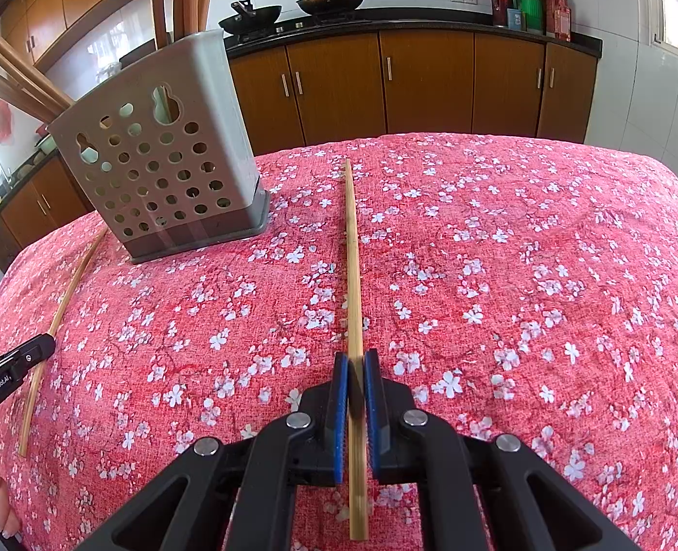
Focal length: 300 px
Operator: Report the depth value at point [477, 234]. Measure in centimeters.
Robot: 17.7 centimeters
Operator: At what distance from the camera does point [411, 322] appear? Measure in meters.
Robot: 0.140 meters
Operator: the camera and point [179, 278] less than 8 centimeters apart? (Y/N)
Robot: N
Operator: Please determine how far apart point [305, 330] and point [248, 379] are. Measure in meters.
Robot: 0.037 meters
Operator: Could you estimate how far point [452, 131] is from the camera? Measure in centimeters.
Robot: 124.9 centimeters
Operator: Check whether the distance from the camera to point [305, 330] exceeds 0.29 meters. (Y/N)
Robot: N
